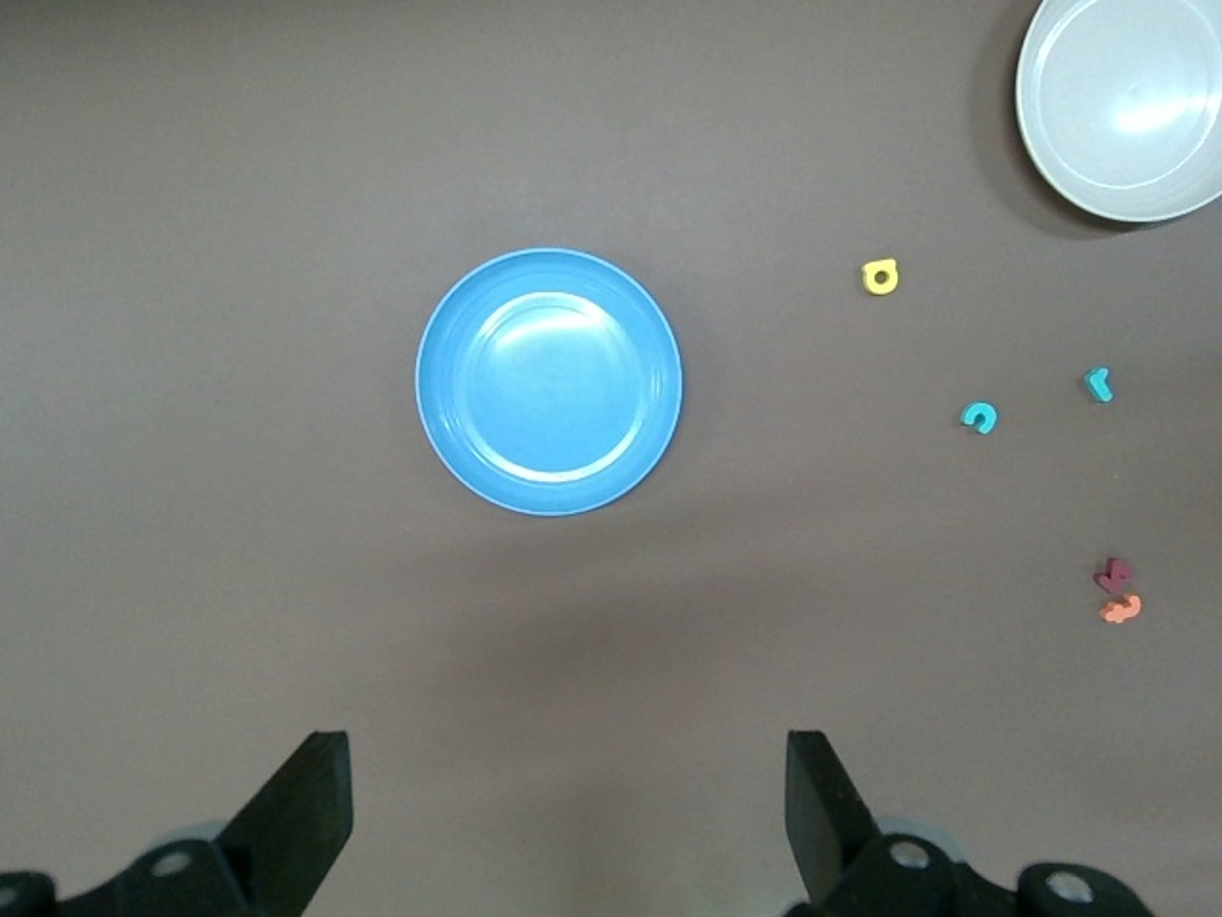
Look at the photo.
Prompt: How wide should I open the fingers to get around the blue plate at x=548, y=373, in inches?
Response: 7.7 in.

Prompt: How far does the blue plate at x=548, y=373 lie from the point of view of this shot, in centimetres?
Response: 56.2 cm.

